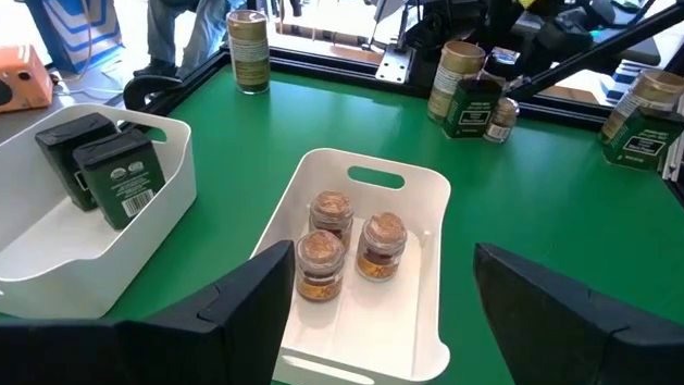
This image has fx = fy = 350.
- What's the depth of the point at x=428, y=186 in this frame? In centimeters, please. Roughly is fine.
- ~34 centimeters
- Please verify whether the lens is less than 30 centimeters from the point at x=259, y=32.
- No
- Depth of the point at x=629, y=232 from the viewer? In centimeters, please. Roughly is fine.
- ~41 centimeters
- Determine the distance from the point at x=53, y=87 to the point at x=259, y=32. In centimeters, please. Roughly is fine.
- ~264 centimeters
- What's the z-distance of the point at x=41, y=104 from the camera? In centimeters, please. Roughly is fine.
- ~217 centimeters
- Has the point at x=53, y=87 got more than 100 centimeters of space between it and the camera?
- Yes
